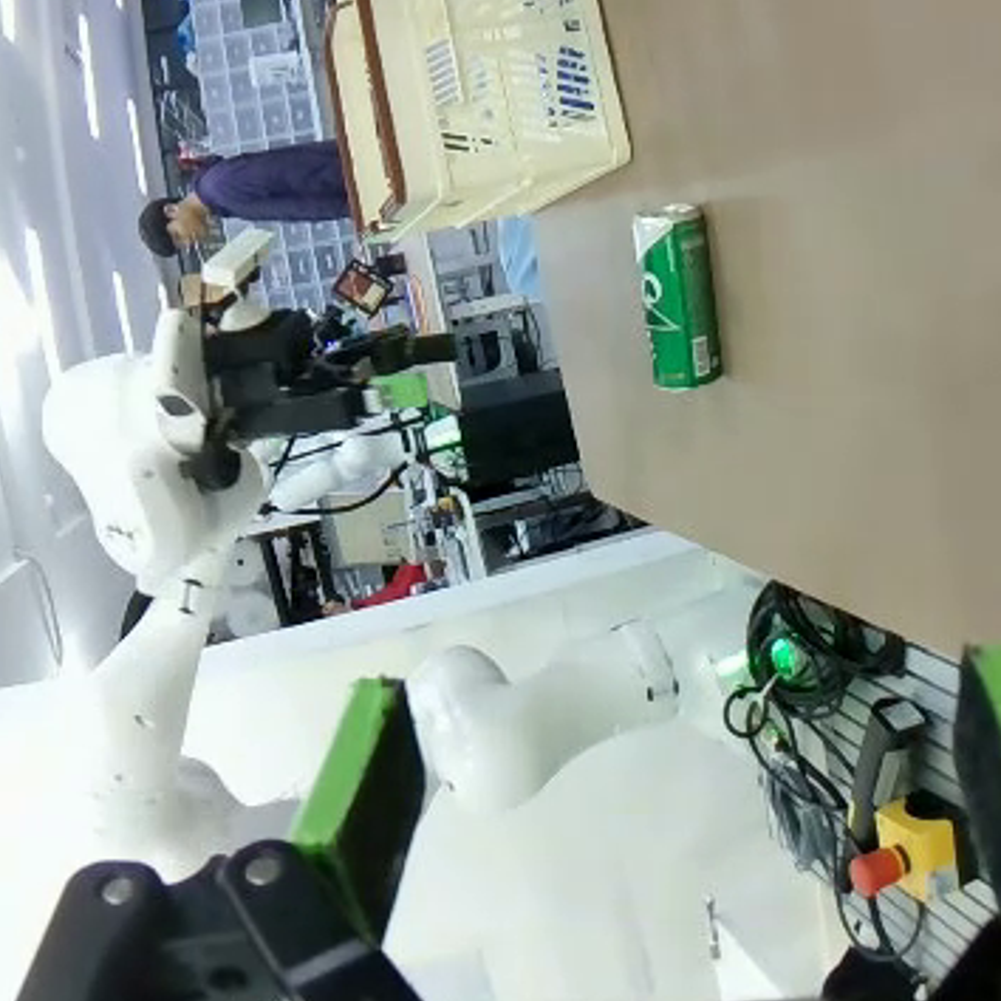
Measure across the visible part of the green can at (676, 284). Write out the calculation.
True size ≈ 13.3 cm
Edge pixels: (666, 206), (691, 388)
Apparent size = √((691 - 666)² + (388 - 206)²) = 184 px
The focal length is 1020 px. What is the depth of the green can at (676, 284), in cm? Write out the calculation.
Depth = focal length × true size / apparent size = 1020 × 13.3 / 184 = 73.7 cm
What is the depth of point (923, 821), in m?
0.759
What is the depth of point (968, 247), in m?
0.446
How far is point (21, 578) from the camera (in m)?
3.379
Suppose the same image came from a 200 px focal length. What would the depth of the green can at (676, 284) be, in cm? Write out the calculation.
Depth = focal length × true size / apparent size = 200 × 13.3 / 184 = 14.5 cm
